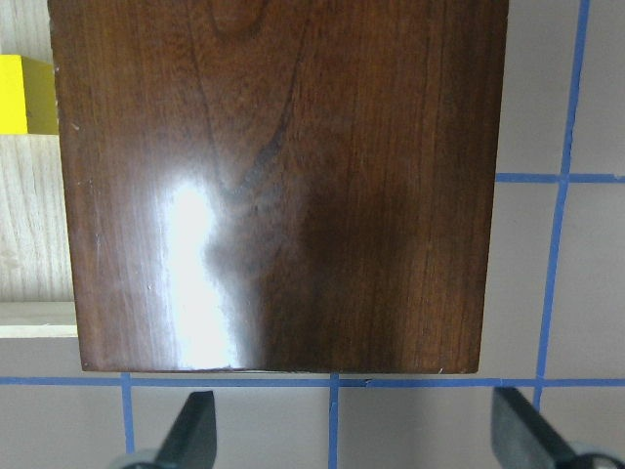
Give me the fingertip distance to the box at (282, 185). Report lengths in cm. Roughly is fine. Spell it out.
fourteen centimetres
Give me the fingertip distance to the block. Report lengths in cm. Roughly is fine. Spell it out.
twenty-nine centimetres
